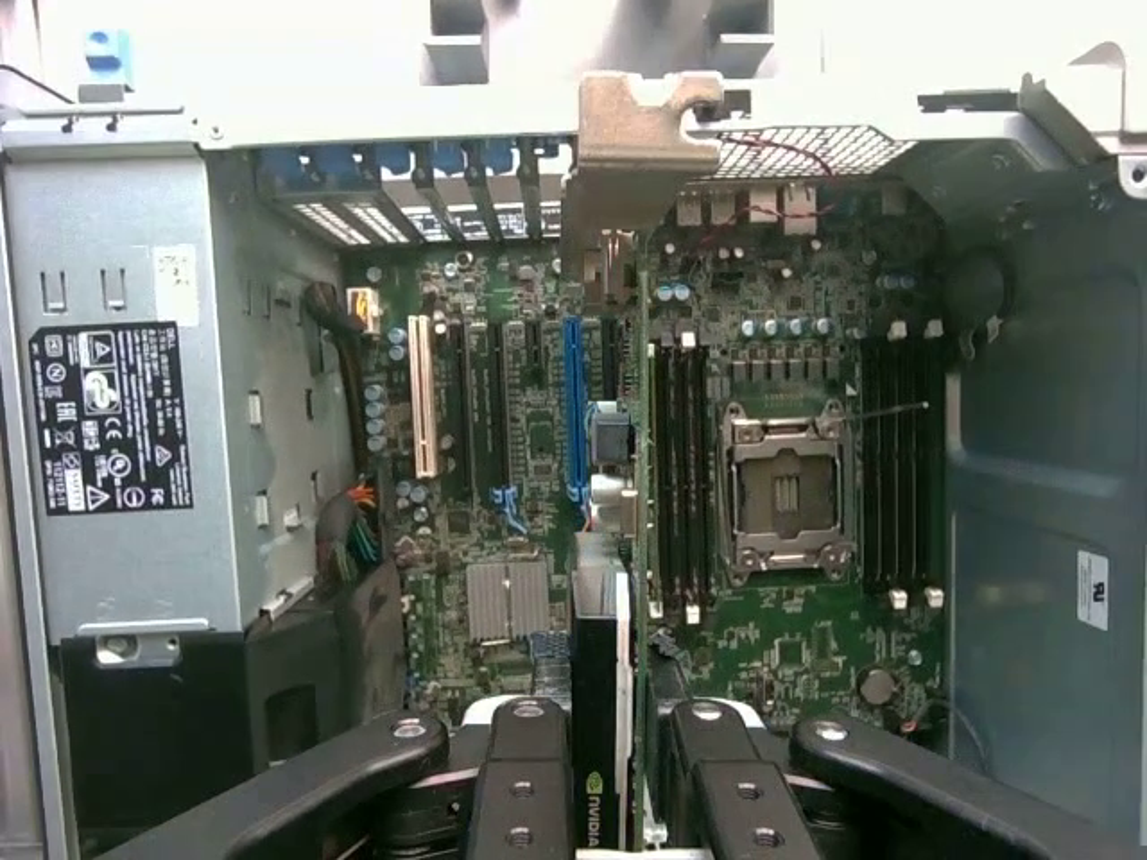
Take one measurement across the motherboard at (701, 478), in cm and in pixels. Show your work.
Physical span ≈ 31.1 cm
Edges: (383, 520), (941, 448)
Span in the image = √((941 - 383)² + (520 - 448)²) = 563 px
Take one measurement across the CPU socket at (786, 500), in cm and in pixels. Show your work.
Physical span ≈ 8.3 cm
Edges: (782, 420), (791, 569)
Span in the image = √((791 - 782)² + (569 - 420)²) = 149 px
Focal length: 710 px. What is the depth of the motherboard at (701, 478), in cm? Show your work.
Depth = focal length × physical span / span in the image = 710 × 31.1 / 563 = 39.2 cm
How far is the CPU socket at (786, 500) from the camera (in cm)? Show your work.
Depth = focal length × physical span / span in the image = 710 × 8.3 / 149 = 39.6 cm
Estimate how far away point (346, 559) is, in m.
0.323
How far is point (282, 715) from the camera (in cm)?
26.2
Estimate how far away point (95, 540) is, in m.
0.241
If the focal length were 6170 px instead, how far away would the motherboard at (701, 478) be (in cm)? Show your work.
Depth = focal length × physical span / span in the image = 6170 × 31.1 / 563 = 340.8 cm
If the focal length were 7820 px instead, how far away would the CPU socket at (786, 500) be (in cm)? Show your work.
Depth = focal length × physical span / span in the image = 7820 × 8.3 / 149 = 435.6 cm
